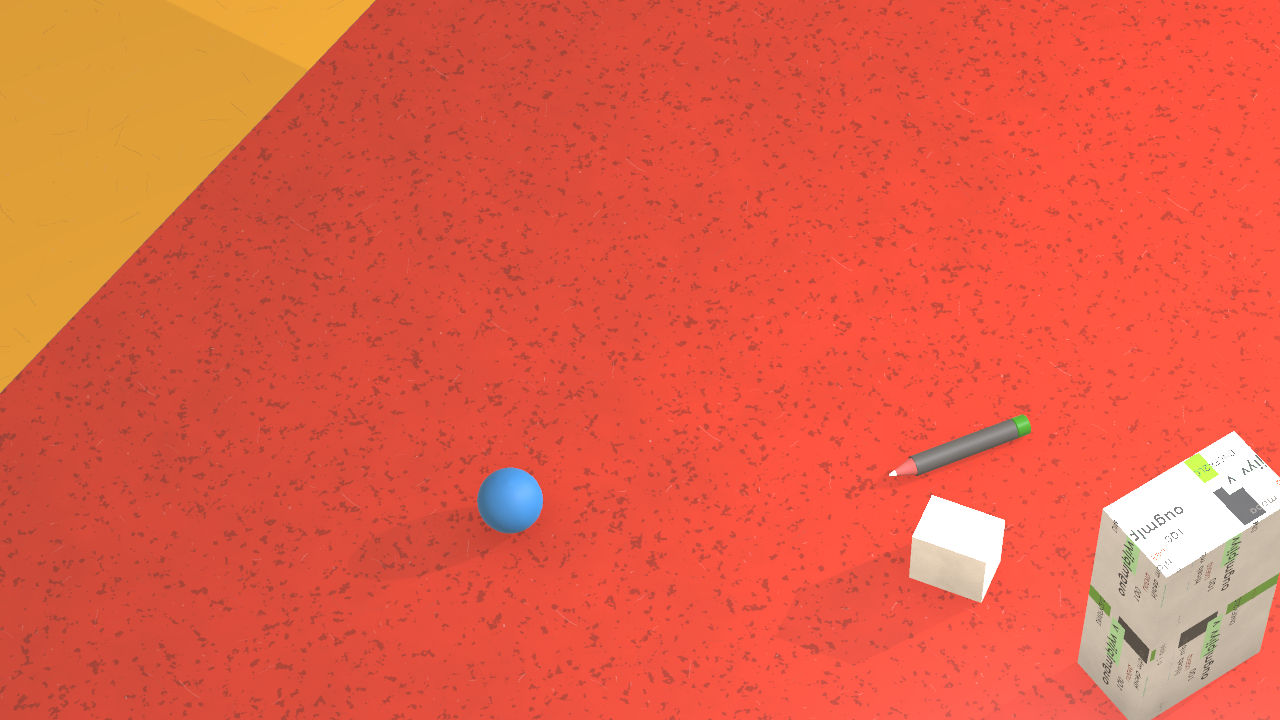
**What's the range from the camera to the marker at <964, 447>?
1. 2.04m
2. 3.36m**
1

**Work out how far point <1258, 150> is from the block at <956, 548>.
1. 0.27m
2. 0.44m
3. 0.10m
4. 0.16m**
2

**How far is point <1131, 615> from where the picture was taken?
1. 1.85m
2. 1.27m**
1

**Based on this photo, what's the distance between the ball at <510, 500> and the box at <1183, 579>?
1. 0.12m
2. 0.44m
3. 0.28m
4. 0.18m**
2

